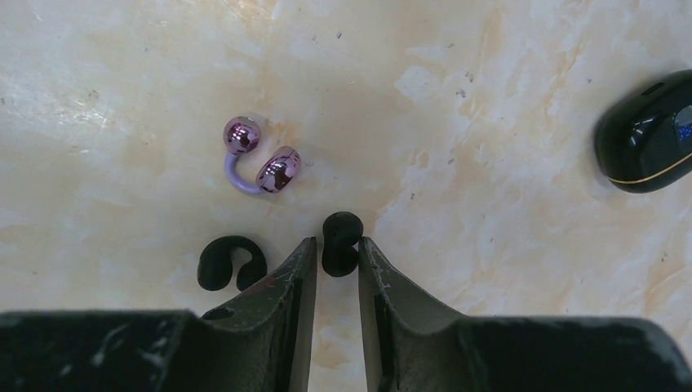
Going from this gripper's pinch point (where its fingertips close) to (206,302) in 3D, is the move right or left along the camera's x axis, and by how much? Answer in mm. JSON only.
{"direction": "left", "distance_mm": 56}

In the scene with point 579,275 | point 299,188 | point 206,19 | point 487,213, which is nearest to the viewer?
point 206,19

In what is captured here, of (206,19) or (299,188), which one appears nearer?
(206,19)

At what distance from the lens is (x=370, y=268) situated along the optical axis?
110 mm

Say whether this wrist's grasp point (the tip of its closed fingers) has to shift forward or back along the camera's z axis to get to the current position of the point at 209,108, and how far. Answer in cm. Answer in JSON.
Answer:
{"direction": "back", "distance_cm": 2.6}

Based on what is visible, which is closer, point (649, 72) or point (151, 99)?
point (151, 99)

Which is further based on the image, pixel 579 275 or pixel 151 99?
pixel 579 275

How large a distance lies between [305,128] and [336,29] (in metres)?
0.036

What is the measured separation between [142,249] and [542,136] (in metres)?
0.175

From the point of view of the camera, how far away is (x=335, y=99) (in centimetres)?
13.2

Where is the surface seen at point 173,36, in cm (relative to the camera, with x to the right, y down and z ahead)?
(-5.6, -5.3, 11.3)

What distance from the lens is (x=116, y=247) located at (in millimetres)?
134

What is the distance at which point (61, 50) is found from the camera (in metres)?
0.108

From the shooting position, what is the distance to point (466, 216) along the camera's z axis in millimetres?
164

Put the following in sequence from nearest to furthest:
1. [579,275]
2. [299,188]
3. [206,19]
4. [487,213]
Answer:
1. [206,19]
2. [299,188]
3. [487,213]
4. [579,275]

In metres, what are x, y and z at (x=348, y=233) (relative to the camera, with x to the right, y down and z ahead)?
(0.001, 0.015, 0.147)

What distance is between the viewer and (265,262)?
5.84 inches

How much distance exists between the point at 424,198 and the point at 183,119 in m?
0.101

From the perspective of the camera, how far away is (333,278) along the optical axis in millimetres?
160

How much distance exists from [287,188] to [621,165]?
0.146m

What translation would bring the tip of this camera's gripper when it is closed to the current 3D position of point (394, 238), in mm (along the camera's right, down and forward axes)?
(26, -2, 11)

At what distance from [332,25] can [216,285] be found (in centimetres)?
10.5

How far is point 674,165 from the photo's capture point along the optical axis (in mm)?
151

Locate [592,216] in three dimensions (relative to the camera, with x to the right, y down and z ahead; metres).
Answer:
(0.128, 0.009, 0.182)

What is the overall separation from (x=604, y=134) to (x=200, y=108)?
0.556 ft

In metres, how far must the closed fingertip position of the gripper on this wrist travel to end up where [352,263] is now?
0.010

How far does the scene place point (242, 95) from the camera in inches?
4.90
